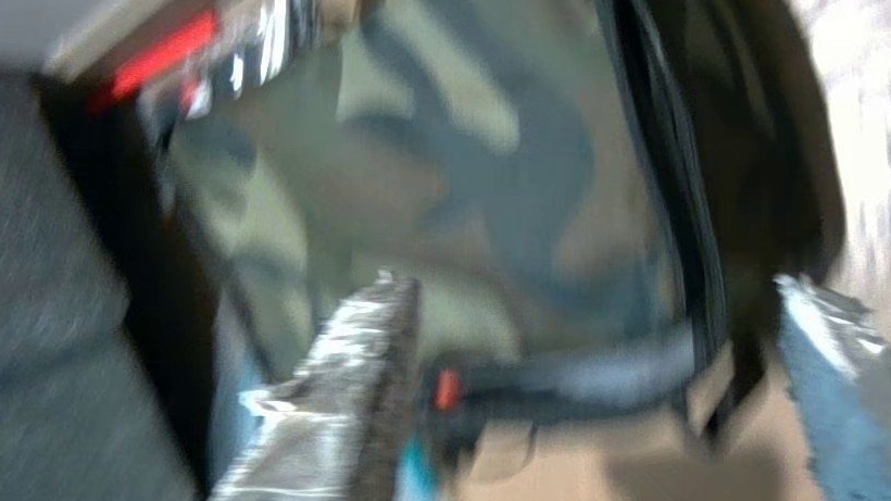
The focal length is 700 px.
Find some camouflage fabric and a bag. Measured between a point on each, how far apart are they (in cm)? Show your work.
Camouflage fabric: at (426, 157), depth: about 34.7 cm
Bag: at (523, 146), depth: about 31.7 cm
Gap in the image plane: about 4.9 cm
Depth gap = 34.7 - 31.7 = 3.0 cm
Distance = sqrt(gap in the image plane^2 + depth gap^2) = sqrt(4.9^2 + 3.0^2) = 5.7 cm
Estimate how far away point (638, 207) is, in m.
0.302
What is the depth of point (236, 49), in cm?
62.6
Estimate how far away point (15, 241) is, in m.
0.582
